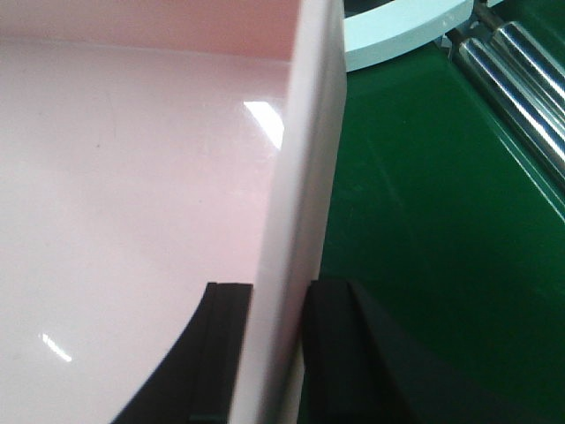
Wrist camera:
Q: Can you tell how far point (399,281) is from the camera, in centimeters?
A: 36.2 cm
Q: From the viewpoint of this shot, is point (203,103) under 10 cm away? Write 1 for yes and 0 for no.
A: 0
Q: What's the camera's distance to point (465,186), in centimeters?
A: 38.3 cm
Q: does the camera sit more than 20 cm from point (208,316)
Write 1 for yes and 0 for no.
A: 0
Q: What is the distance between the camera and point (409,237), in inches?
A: 14.7 in
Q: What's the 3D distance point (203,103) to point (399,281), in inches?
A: 9.4 in
